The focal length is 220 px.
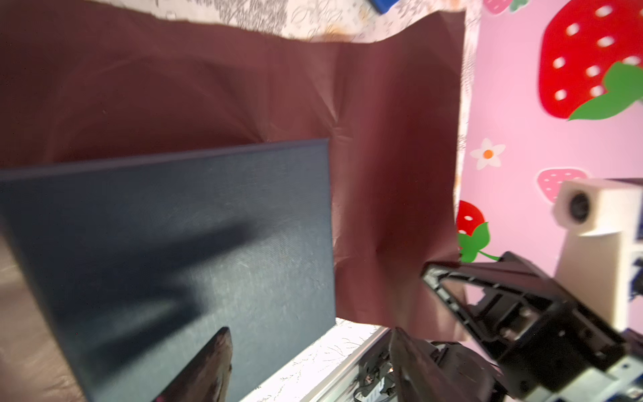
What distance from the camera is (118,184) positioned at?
7.8 centimetres

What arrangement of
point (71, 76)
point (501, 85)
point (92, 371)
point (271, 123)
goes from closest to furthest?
point (92, 371) < point (71, 76) < point (271, 123) < point (501, 85)

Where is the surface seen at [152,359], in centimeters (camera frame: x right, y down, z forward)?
(-6.7, 5.8, 9.4)

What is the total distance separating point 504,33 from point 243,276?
63.6cm

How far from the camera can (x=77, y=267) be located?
74mm

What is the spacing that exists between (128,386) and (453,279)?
0.203 metres

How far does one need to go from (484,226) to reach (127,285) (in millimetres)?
663

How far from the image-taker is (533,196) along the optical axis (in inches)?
18.12

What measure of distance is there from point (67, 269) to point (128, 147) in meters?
0.088

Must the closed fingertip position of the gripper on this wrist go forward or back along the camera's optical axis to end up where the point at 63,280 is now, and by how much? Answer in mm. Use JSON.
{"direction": "back", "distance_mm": 21}

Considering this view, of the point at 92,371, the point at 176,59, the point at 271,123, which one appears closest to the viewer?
the point at 92,371

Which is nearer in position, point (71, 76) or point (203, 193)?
point (203, 193)

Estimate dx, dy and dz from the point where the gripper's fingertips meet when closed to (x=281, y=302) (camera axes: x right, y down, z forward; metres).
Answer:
(-0.017, 0.000, 0.040)

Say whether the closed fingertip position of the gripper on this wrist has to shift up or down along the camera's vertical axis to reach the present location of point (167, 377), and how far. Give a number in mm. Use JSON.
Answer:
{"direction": "down", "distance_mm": 18}

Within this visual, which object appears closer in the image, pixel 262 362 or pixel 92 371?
pixel 92 371

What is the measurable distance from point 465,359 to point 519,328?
20.1 centimetres

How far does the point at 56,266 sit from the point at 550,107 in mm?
656

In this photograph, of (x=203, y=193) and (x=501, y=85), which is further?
(x=501, y=85)

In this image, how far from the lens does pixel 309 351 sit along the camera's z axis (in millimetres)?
275

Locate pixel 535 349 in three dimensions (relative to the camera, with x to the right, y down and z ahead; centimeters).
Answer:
(15.7, 9.0, 15.7)

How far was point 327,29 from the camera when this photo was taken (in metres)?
0.209

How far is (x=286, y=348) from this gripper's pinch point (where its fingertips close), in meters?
0.060

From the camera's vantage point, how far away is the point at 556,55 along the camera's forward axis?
1.305ft

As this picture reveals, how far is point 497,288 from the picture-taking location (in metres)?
0.164

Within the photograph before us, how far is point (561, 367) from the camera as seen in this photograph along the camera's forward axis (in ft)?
0.469

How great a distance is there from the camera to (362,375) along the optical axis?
1.161ft

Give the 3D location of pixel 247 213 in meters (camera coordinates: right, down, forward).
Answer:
(-0.032, 0.001, 0.110)
